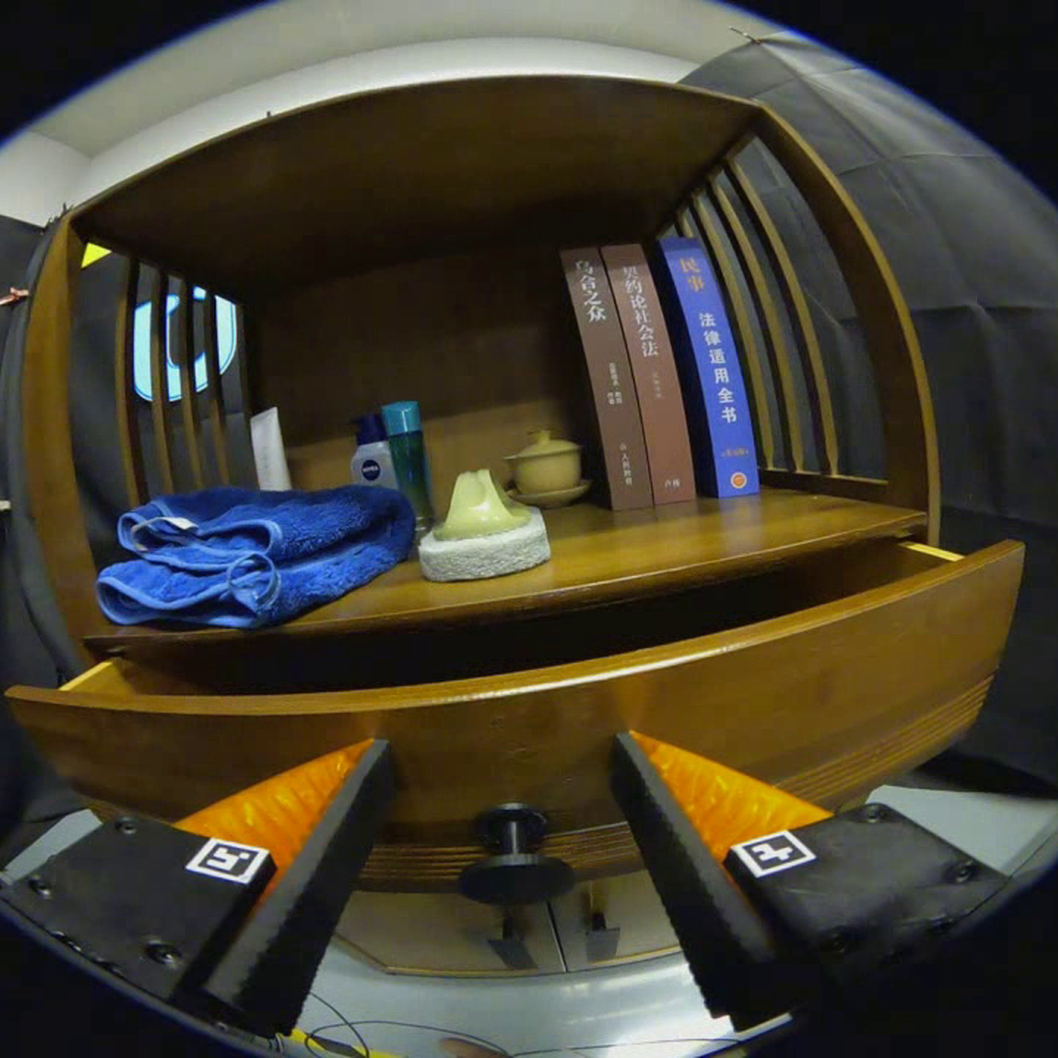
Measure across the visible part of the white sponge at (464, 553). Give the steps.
Physical span ≈ 7.0 cm
Endpoints: (420, 565), (545, 533)
Span in pixels = sqrt((545 - 420)^2 + (565 - 533)^2) = 129 px
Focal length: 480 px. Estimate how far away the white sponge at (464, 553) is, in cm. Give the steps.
Distance from the camera = focal length * physical span / span in pixels = 480 * 7.0 / 129 = 26.0 cm
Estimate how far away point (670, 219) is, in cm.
39.0
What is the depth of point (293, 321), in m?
0.498
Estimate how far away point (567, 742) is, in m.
0.134
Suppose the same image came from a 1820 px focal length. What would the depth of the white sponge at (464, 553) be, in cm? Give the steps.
Distance from the camera = focal length * physical span / span in pixels = 1820 * 7.0 / 129 = 98.8 cm
